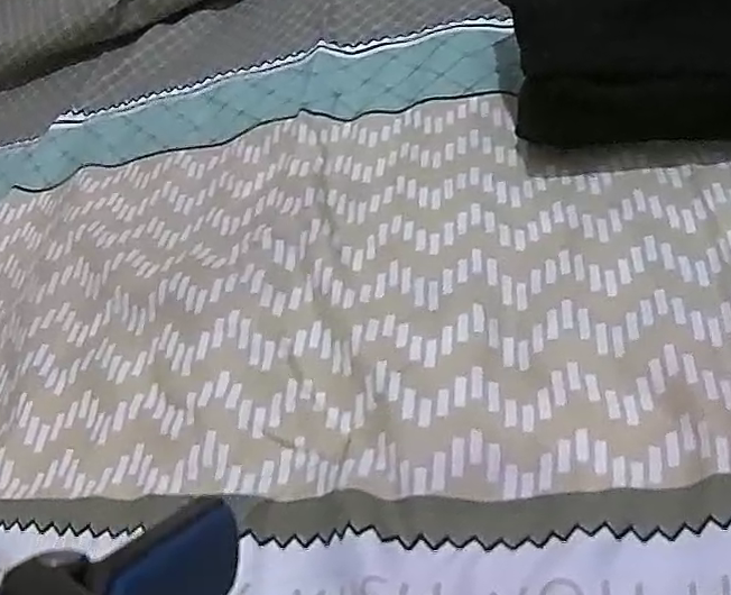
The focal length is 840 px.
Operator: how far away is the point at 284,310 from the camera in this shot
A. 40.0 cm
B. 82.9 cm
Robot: A
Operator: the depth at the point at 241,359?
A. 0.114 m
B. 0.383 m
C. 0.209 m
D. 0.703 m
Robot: B
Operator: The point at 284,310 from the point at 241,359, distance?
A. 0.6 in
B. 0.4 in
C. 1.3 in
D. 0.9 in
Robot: C
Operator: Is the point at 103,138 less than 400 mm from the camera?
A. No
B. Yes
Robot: A
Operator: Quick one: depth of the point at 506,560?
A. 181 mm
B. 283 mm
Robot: B
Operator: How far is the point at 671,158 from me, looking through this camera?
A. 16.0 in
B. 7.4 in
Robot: A
